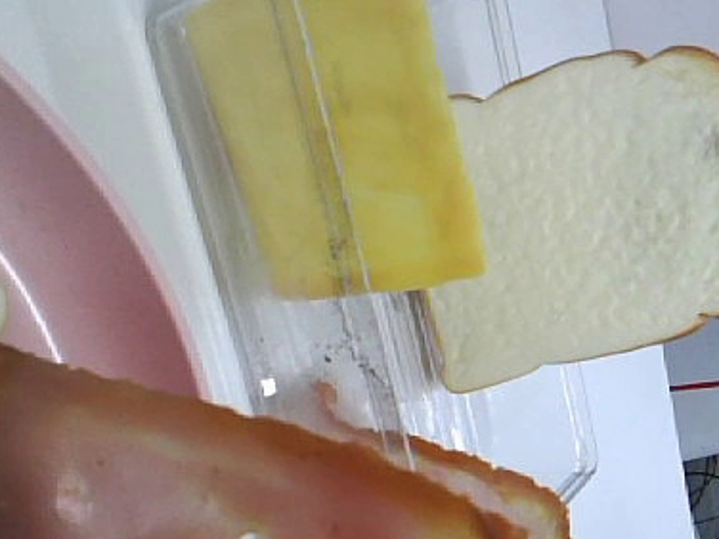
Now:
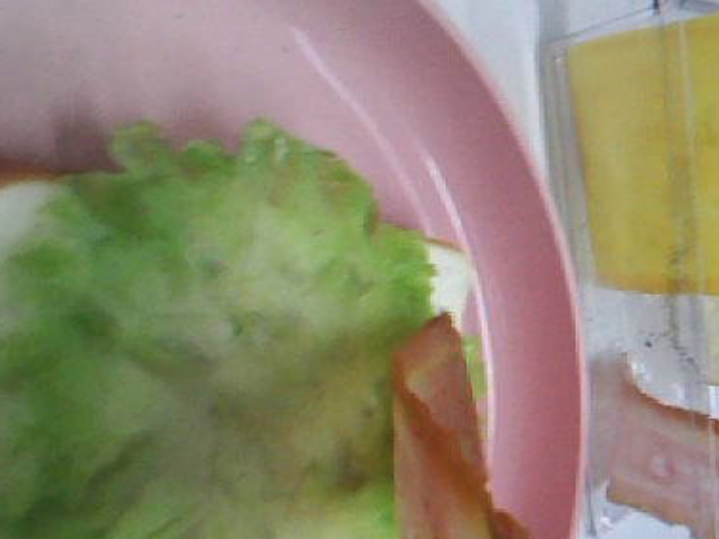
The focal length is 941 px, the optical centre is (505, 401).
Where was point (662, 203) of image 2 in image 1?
[309, 187]
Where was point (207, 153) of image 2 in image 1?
out of view
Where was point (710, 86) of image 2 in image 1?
[330, 41]
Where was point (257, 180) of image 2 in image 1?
out of view
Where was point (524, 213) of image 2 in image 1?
[82, 210]
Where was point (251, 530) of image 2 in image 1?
out of view
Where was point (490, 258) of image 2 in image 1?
[52, 274]
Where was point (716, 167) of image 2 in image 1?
[356, 137]
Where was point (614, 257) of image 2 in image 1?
[274, 258]
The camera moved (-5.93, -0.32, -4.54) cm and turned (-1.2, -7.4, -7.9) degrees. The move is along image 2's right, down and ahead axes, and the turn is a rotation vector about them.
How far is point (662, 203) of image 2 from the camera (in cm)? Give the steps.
Match in image 1: (309, 187)
Lens distortion: small
Without the rotation = (309, 187) rotated by (1.2, 7.4, 7.9) degrees = (464, 153)
Shift in x = 464 − 662 = -198 px
Pixels from centre = 464 − 505 = -41 px
Depth = (focal length × move right − pixels from centre × move ahead) / shift = (941 × (-5.93) − (-41) × (-4.54)) / (-198) = (-5580.13 − 186.14) / (-198) = -5766.27 / (-198) = 29.1 cm
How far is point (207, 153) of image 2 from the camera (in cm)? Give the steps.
Match in image 1: out of view, so can't triangulate
Depth ≈ 16.7 cm
